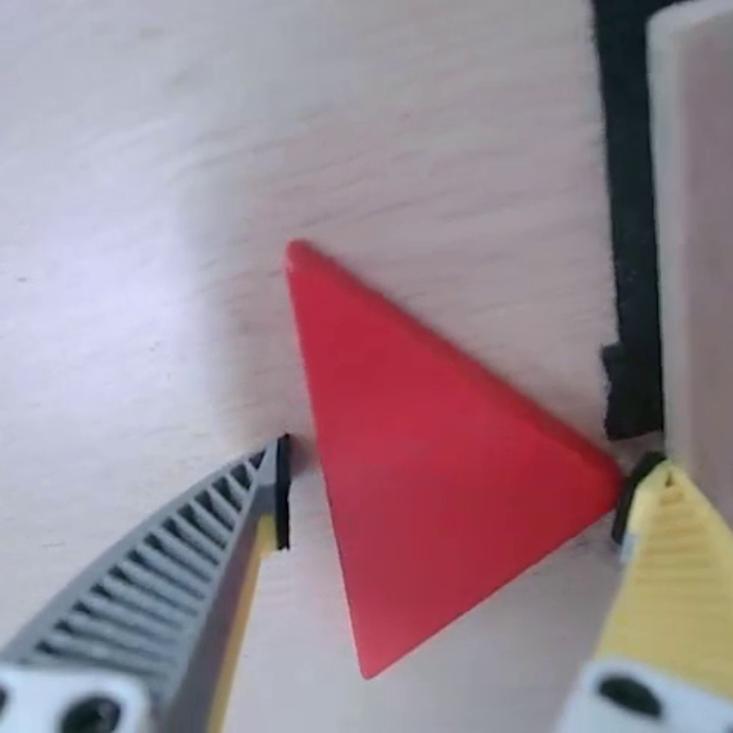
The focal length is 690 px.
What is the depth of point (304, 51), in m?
0.08
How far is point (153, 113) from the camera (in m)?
0.08
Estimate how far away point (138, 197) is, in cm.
9.0
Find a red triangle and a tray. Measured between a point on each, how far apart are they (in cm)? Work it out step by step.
Red triangle: pixel (434, 475), depth ≈ 11.5 cm
Tray: pixel (716, 229), depth ≈ 8.8 cm
Offset across the image ≈ 4.7 cm
Depth offset = 11.5 − 8.8 = 2.7 cm
Distance = √(offset across the image² + depth offset²) = √(4.7² + 2.7²) = 5.4 cm
